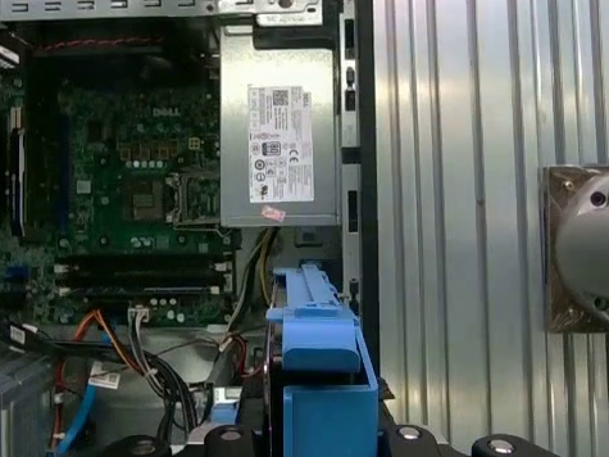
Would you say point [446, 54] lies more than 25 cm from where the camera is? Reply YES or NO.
YES
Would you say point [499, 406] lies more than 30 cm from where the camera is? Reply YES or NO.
YES
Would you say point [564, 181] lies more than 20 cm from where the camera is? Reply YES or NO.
YES
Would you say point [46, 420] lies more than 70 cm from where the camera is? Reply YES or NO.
NO
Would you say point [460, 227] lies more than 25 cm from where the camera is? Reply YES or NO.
YES
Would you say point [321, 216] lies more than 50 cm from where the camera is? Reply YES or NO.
NO
